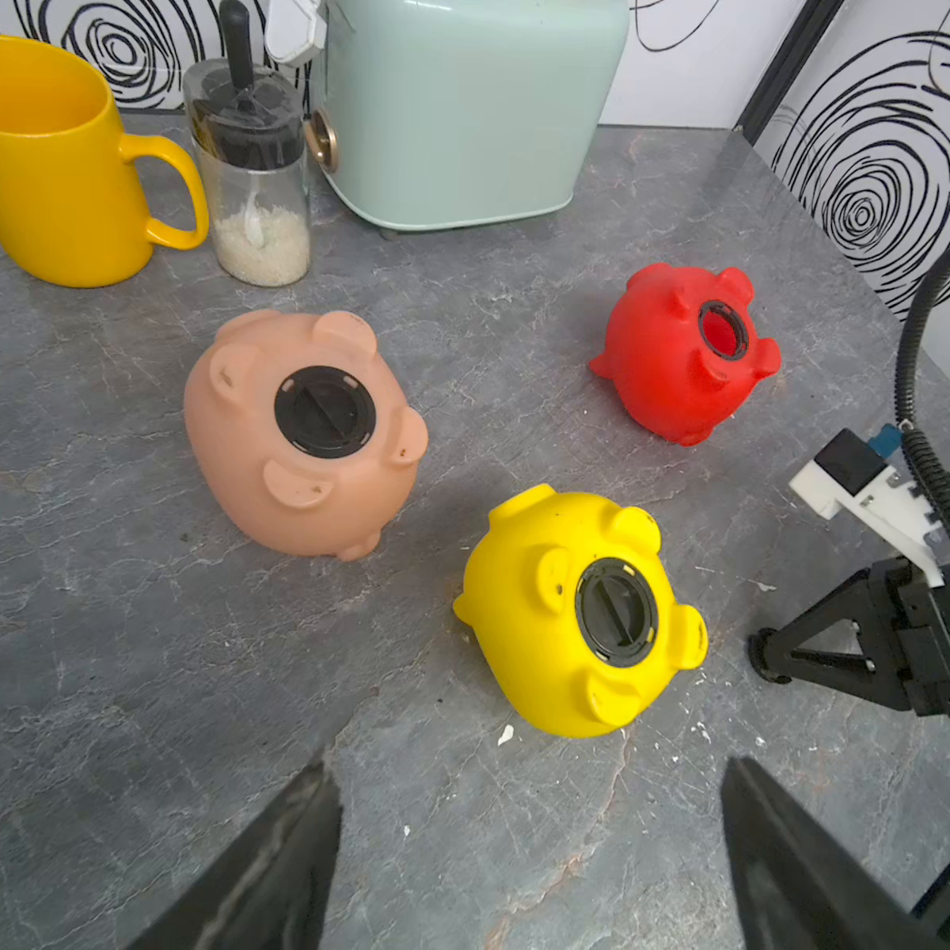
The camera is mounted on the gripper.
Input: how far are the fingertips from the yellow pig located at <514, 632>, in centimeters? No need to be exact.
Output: 14 cm
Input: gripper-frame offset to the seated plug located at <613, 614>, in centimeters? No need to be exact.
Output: Right by 4 cm / down by 8 cm / forward by 13 cm
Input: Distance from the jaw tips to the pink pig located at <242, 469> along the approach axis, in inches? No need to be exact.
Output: 6 in
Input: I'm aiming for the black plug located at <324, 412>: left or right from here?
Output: Left
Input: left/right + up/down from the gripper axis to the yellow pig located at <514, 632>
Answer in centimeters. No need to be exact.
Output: Left by 1 cm / down by 8 cm
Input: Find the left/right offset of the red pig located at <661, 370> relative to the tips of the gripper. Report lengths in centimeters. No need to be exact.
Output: Right by 9 cm
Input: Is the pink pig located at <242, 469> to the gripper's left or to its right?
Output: Left
